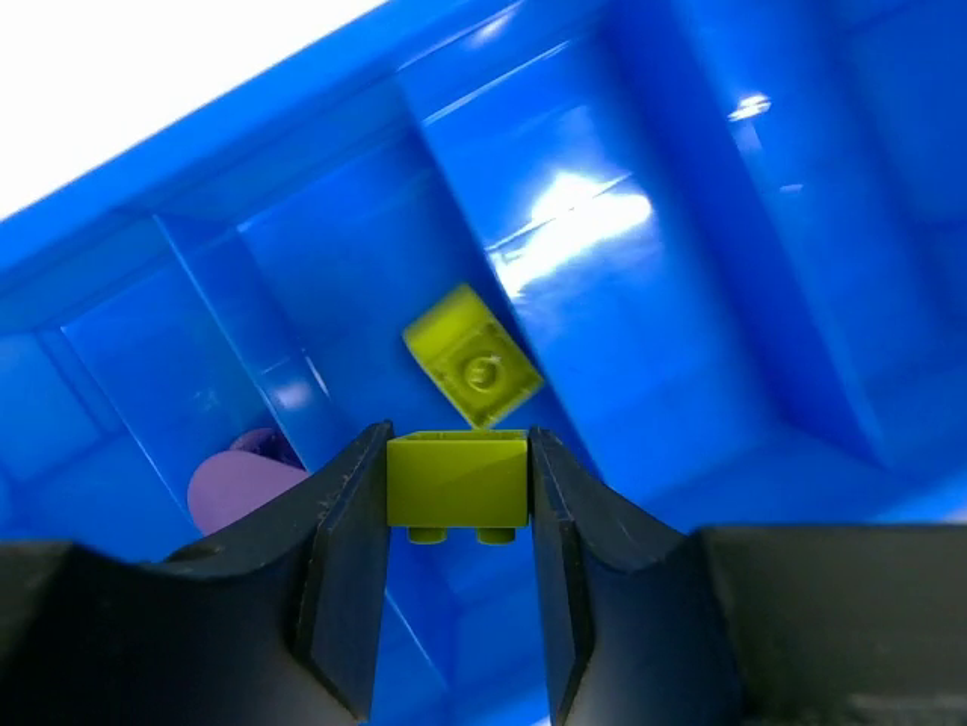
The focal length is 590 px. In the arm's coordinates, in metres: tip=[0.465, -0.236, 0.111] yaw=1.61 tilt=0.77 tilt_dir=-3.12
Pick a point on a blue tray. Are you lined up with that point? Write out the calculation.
Blue tray: at (700, 197)
Spot straight below the gripper: (462, 437)
Offset right in the image ~ 0.089 m
Offset up in the image ~ 0.073 m
Image right, in the arm's axes = (cos(yaw), sin(yaw)) = (cos(1.61), sin(1.61)) = (-0.039, 0.999)
Image up, in the arm's axes = (-sin(yaw), cos(yaw)) = (-0.999, -0.039)
Move = offset right * image right + offset up * image up = 0.089 * (-0.039, 0.999) + 0.073 * (-0.999, -0.039) = (-0.076, 0.086) m
Target = tip + move = (0.465, -0.236) + (-0.076, 0.086) = (0.389, -0.150) m
Distance to move = sqrt((-0.076)**2 + 0.086**2) = 0.115 m
Lined up (within 0.02 m)? 0.115 >= 0.02, so no
